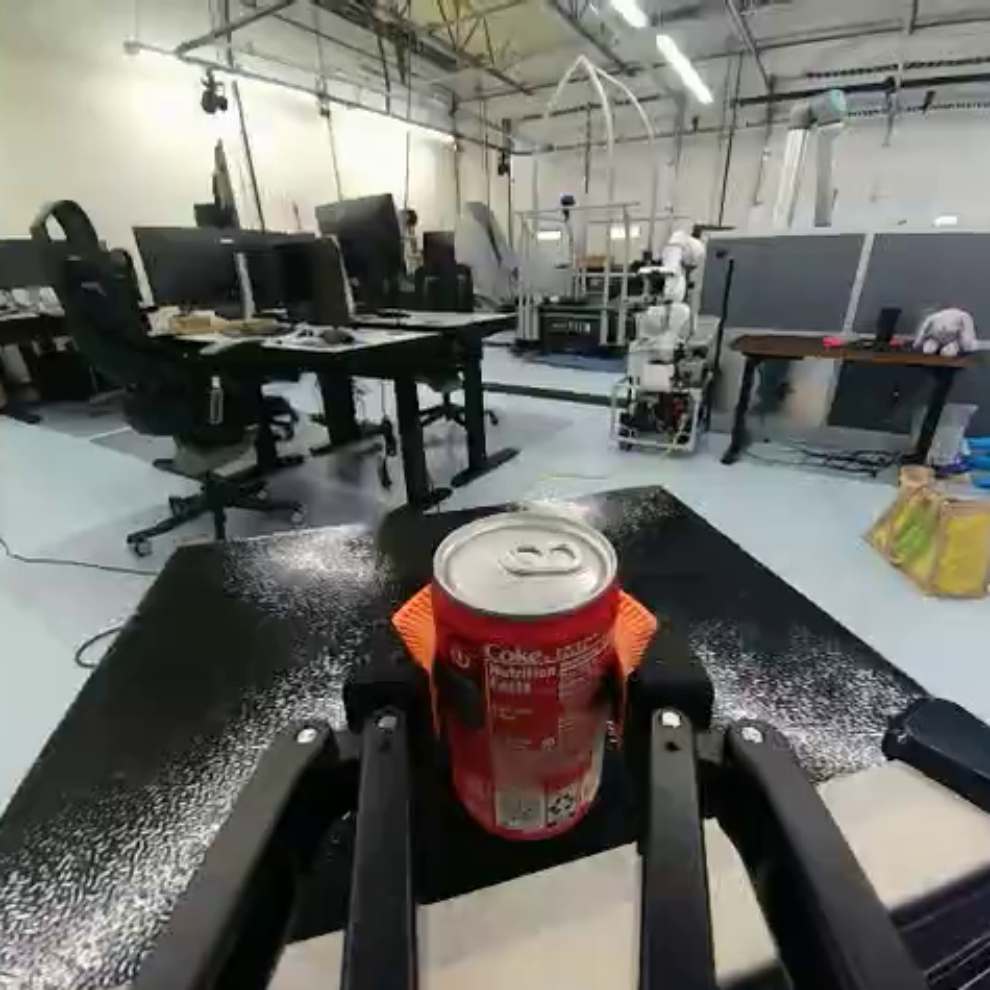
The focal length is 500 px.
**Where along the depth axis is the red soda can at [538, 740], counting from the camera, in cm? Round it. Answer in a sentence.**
The estimated depth of the red soda can at [538, 740] from the camera is 15 cm.

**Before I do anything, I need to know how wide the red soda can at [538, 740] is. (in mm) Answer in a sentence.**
Edge to edge, the red soda can at [538, 740] spans 49 mm.

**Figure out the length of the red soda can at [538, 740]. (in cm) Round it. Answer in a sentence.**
Physically, the red soda can at [538, 740] is about 11 cm in length.

